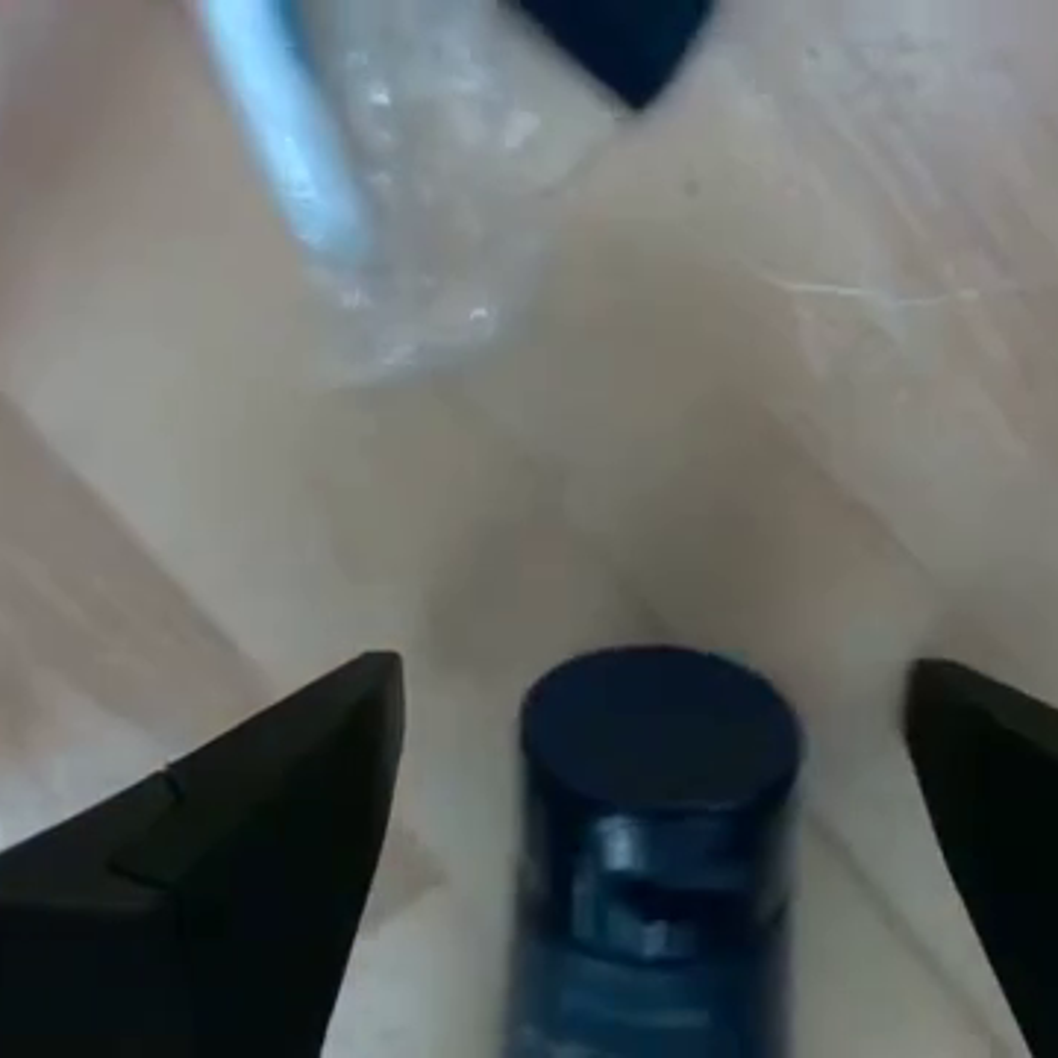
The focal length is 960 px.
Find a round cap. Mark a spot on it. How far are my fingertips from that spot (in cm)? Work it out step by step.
Where the fingertips would meet: pixel (662, 696), depth ≈ 10.9 cm
Round cap: pixel (656, 747), depth ≈ 9.5 cm
Forward = object depth - fingertip depth = 9.5 - 10.9 = -1.4 cm
Right of the fingertips ≈ -0.2 cm
Down from the fingertips ≈ 0.3 cm
Distance = √(forward² + right² + down²) = √((-1.4)² + (-0.2)² + 0.3²) = 1.4 cm
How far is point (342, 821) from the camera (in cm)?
8.6
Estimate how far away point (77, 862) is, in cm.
6.1
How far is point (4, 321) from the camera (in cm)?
10.6
